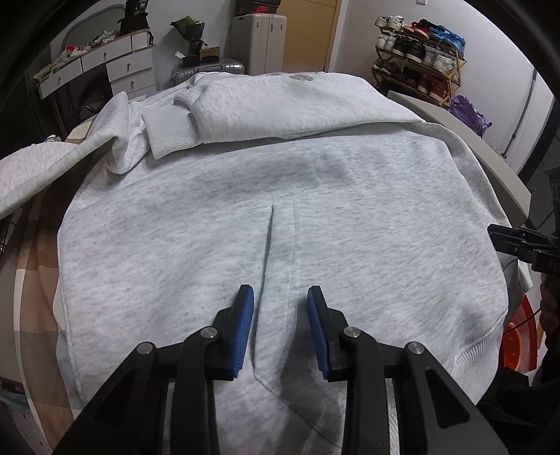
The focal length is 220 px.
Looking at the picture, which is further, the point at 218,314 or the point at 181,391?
the point at 218,314

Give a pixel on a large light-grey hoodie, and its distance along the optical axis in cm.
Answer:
[315,217], 14.7 cm

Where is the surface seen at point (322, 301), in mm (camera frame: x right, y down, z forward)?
(18, 27, 91)

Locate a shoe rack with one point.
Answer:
[420,60]

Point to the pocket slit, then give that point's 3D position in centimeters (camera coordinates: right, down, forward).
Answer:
(272,245), at (-0.5, 0.4, 12.4)

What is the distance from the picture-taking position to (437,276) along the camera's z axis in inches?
4.64

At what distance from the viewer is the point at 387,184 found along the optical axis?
173 mm

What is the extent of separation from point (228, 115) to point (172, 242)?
13.4 cm

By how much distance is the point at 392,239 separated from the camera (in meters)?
0.136

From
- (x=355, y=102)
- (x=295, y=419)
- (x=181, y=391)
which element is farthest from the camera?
(x=355, y=102)

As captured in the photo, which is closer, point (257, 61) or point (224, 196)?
point (224, 196)

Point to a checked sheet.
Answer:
[39,266]

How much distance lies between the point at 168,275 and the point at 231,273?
0.036 metres

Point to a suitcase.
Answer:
(259, 39)

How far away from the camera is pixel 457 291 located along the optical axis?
0.110m

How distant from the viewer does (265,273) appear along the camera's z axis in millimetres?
114

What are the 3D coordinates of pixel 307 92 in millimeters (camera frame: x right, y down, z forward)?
(35, -185, 226)

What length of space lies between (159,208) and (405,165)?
226mm

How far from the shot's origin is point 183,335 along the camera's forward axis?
0.086 meters

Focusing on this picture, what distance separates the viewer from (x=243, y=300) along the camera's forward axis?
0.300 ft

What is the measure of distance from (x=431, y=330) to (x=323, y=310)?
7.2cm

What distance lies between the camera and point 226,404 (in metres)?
0.071
